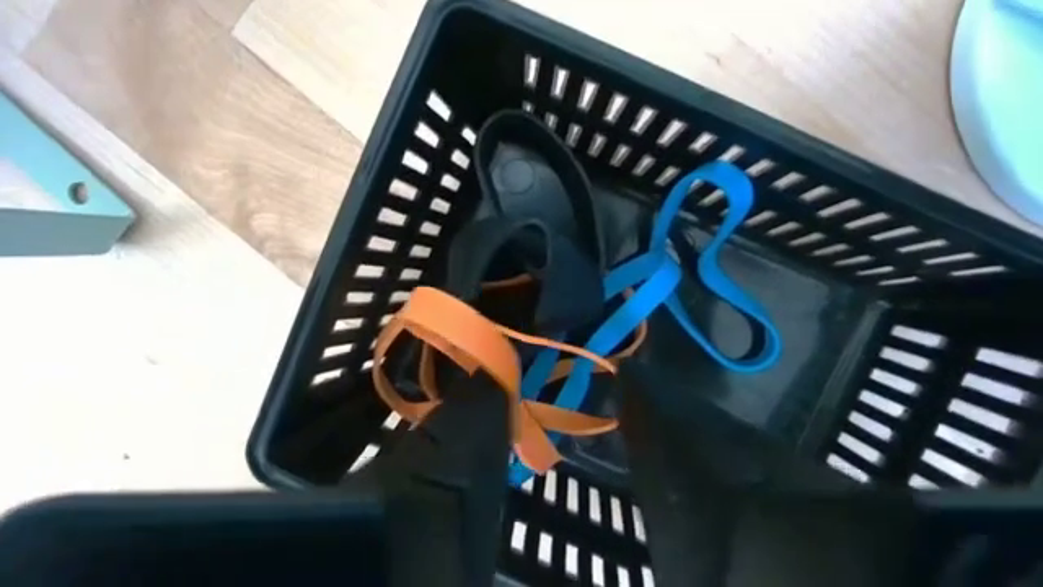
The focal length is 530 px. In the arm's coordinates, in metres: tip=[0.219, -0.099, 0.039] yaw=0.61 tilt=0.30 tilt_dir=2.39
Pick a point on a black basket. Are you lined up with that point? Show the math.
Black basket: pixel (848, 212)
Going straight down, the gripper lands at: (567, 361)
Error right in the image ≈ 0.061 m
Error up in the image ≈ 0.035 m
Image right, in the arm's axes = (cos(yaw), sin(yaw)) = (cos(0.61), sin(0.61)) = (0.820, 0.573)
Image up, in the arm's axes = (-sin(yaw), cos(yaw)) = (-0.573, 0.820)
Move = error right × image right + error up × image up = 0.061 × (0.820, 0.573) + 0.035 × (-0.573, 0.820) = (0.030, 0.064) m
Target = tip + move = (0.219, -0.099) + (0.030, 0.064) = (0.249, -0.035) m
Distance to move = √(0.030² + 0.064²) = 0.071 m
Lined up (within 0.02 m)? 0.071 ≥ 0.02, so no
